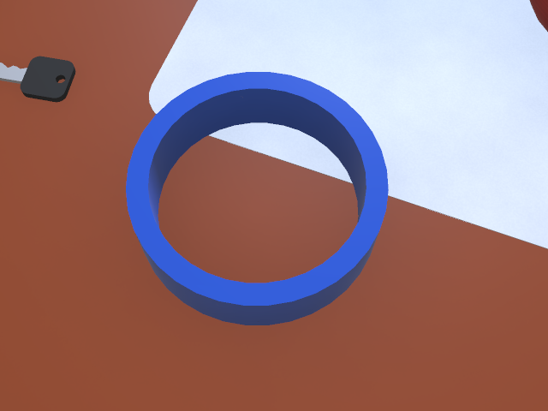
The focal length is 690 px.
<question>Less than 0.2 metres from the camera: is that where the key @ (42, 78) is?</question>
<answer>no</answer>
<question>Less than 0.1 metres from the camera: is that where the surface at (44, 342) is?</question>
<answer>no</answer>
<question>Less than 0.6 metres from the camera: is that where the surface at (299, 69) is?</question>
<answer>yes</answer>
